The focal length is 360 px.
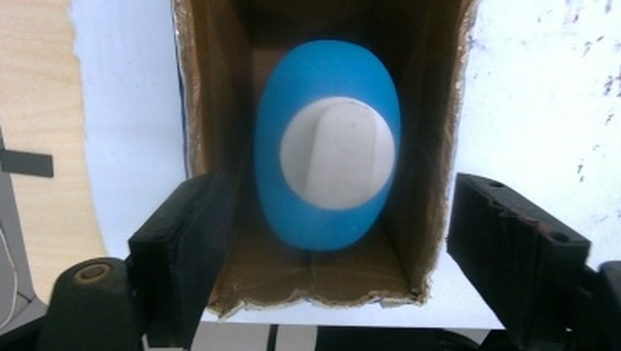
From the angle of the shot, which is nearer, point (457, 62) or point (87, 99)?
point (457, 62)

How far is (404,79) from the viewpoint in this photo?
0.181 m

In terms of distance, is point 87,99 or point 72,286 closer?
point 72,286

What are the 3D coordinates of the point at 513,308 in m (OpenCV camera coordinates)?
(0.043, 0.028, 0.078)

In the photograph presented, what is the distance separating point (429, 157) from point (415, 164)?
0.045ft

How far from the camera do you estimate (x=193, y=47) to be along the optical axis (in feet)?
0.414

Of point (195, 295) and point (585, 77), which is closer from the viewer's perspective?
point (195, 295)

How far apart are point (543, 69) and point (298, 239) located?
26.6 centimetres

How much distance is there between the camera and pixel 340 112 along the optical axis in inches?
3.70

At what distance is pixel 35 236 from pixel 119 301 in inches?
14.51

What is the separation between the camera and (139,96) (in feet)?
0.957

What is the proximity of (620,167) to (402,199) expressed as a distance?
27.1cm

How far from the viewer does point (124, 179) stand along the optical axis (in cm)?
31.5

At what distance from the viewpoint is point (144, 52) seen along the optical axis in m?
0.281

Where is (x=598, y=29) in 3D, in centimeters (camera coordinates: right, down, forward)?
(22.4, -11.4, 28.4)

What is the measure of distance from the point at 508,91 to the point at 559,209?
0.412 feet

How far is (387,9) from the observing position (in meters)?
0.225

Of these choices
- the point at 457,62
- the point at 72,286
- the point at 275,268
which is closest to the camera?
the point at 72,286

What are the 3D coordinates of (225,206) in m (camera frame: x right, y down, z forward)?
(-0.024, 0.009, 0.102)

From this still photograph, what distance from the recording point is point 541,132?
30.9cm

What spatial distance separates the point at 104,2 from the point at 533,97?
0.348m

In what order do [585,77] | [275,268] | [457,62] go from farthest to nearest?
[585,77]
[275,268]
[457,62]

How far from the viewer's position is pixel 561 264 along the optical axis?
69mm
